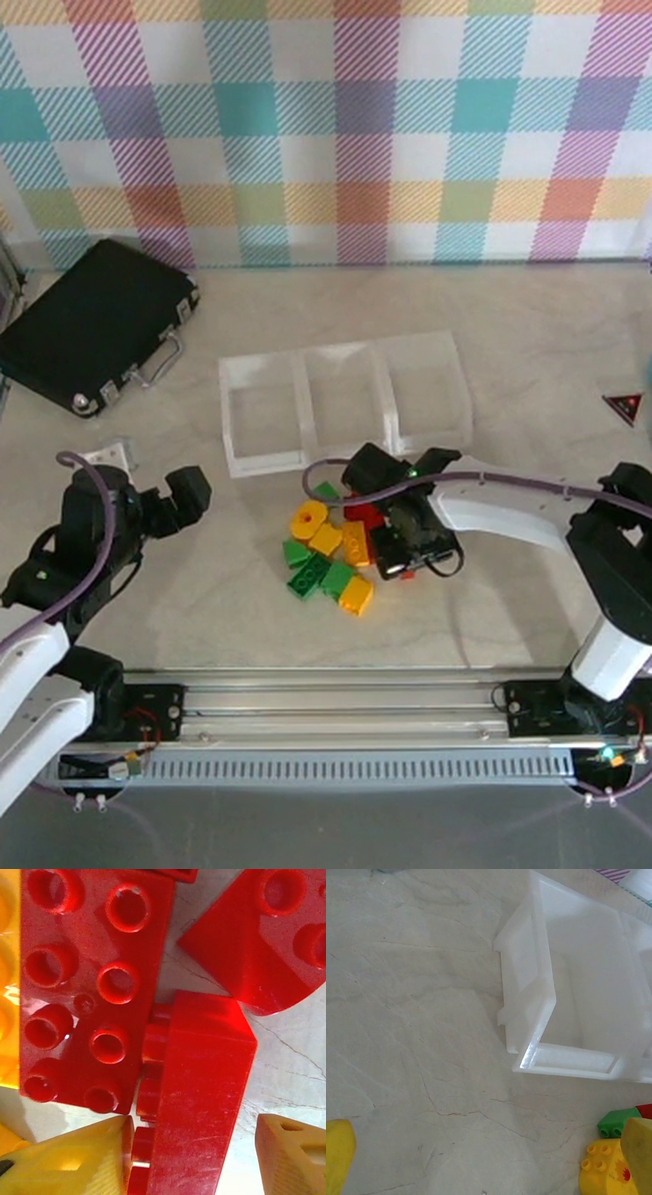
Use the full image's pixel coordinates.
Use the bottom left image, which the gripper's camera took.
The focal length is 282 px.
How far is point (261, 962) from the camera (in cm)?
7.4
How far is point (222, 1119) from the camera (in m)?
0.070
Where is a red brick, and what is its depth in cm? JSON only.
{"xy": [197, 1088], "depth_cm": 6.6}
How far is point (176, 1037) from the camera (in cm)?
6.1
